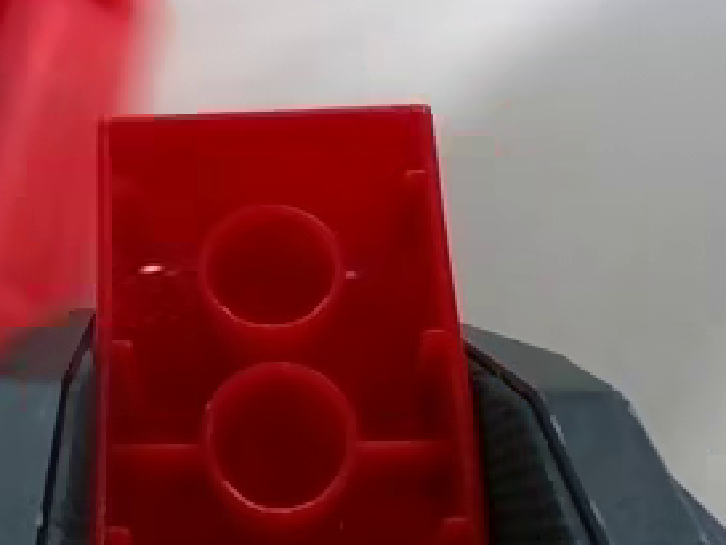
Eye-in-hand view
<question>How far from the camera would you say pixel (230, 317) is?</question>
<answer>about 8.5 cm</answer>
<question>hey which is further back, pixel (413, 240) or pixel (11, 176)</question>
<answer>pixel (11, 176)</answer>
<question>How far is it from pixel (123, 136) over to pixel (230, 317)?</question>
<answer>about 2.1 cm</answer>
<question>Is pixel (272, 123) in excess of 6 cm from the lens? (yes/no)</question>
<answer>yes</answer>
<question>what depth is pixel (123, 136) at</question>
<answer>about 9.3 cm</answer>
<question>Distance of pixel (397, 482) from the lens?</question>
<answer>about 8.3 cm</answer>
